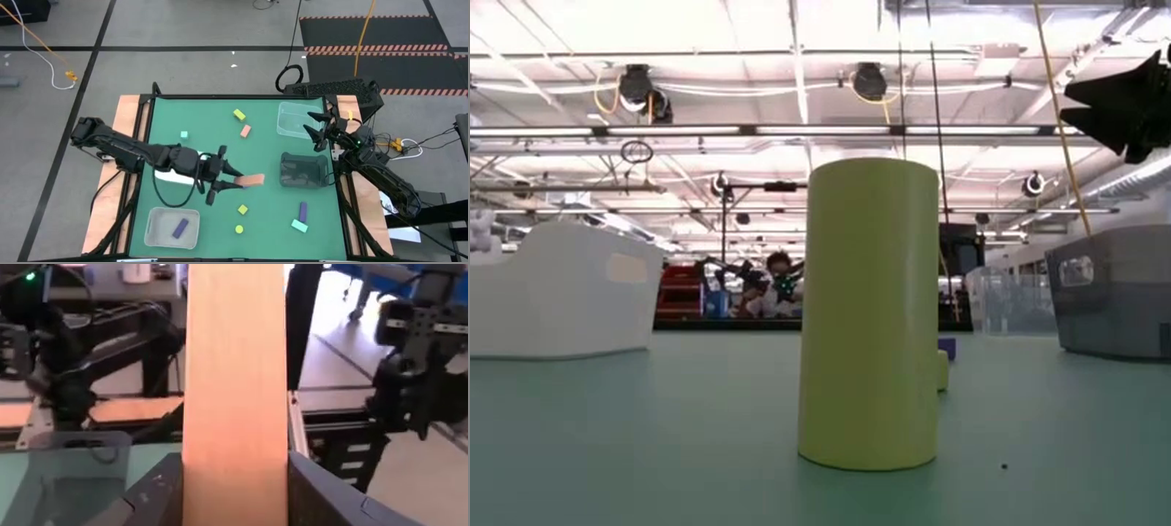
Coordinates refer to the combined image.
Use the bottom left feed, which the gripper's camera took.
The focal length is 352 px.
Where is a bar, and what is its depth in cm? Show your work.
Position in the image: (234, 369)
Endpoints: (184, 410), (286, 410)
Size in the image = 286 - 184 = 102 px
Real size ~ 3.0 cm
Depth = focal length * real size / size in the image = 352 * 3.0 / 102 = 10.4 cm
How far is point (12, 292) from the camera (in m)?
0.39
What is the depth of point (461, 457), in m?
1.93
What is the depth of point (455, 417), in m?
0.55
